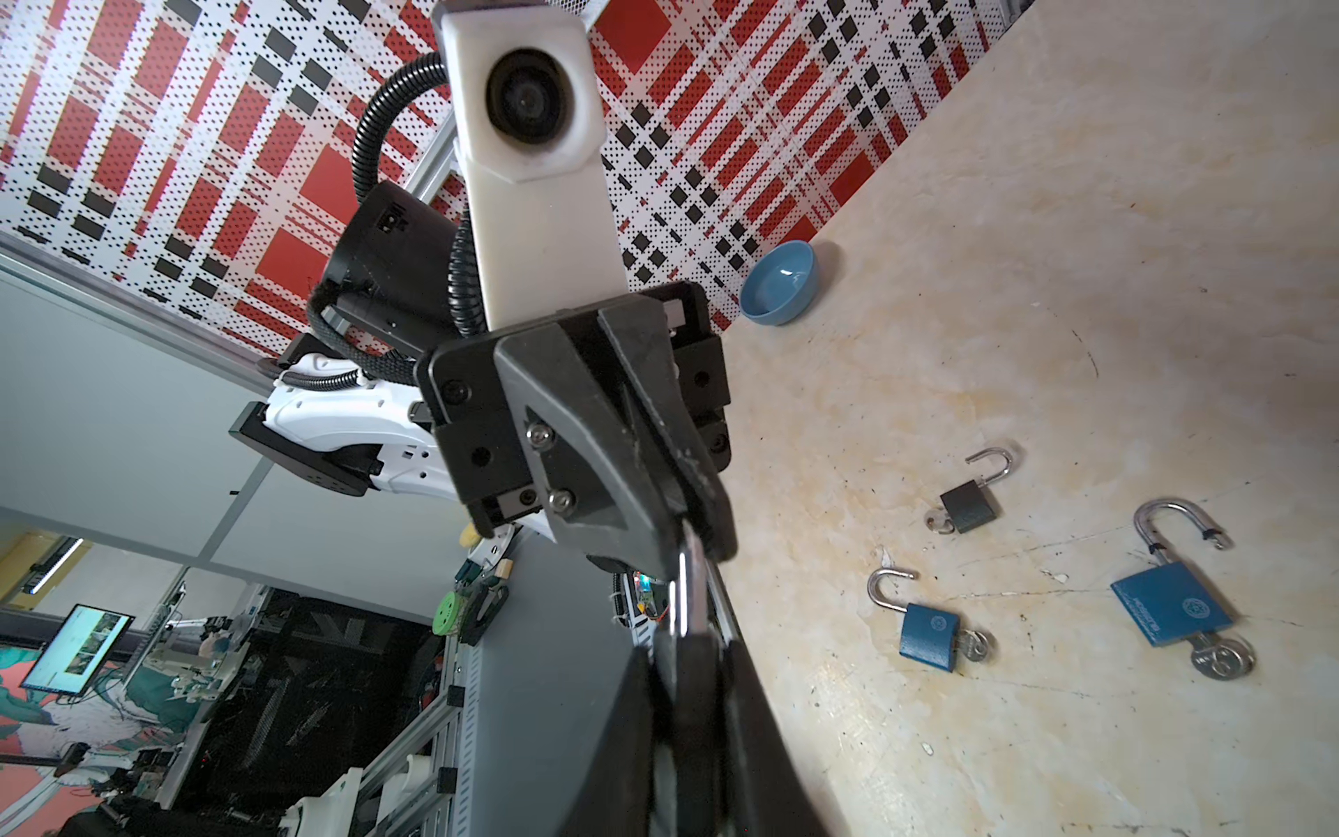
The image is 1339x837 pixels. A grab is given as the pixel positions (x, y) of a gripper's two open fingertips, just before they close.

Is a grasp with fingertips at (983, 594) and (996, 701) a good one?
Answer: No

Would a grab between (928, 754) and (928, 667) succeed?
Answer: No

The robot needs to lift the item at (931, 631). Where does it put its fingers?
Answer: [[938, 687], [946, 598]]

